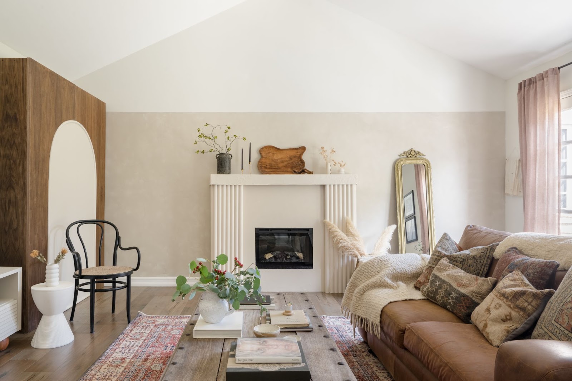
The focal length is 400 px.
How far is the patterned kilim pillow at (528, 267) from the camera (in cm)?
194.1
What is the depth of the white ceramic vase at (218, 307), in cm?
201.6
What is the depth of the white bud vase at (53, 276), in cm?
290.4
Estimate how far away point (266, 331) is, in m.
1.916
